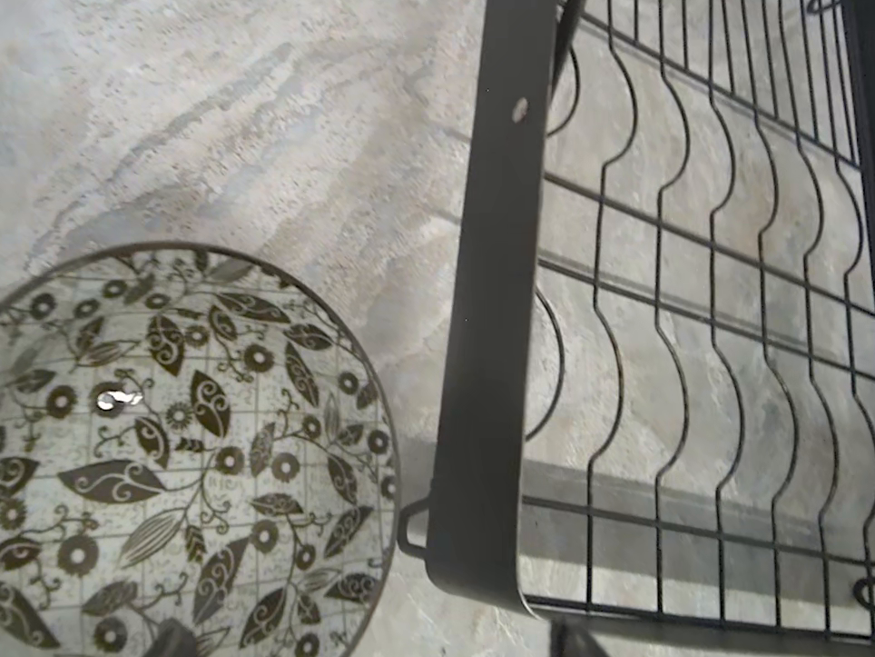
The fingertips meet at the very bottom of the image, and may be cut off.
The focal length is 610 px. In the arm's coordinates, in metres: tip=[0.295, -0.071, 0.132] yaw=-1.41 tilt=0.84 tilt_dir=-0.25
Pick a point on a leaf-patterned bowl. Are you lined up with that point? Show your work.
Leaf-patterned bowl: pixel (144, 474)
Spot straight below the gripper: (238, 571)
Offset right in the picture ≈ -0.030 m
Offset up in the picture ≈ 0.027 m
Picture right, in the arm's axes = (cos(yaw), sin(yaw)) = (cos(-1.41), sin(-1.41)) = (0.160, -0.987)
Picture up, in the arm's axes = (-sin(yaw), cos(yaw)) = (0.987, 0.160)
Move = offset right * picture right + offset up * picture up = -0.030 * (0.160, -0.987) + 0.027 * (0.987, 0.160) = (0.022, 0.034) m
Goal = tip + move = (0.295, -0.071) + (0.022, 0.034) = (0.317, -0.037) m
Distance to move = sqrt(0.022^2 + 0.034^2) = 0.040 m
Lined up (within 0.02 m)? 0.040 >= 0.02, so no
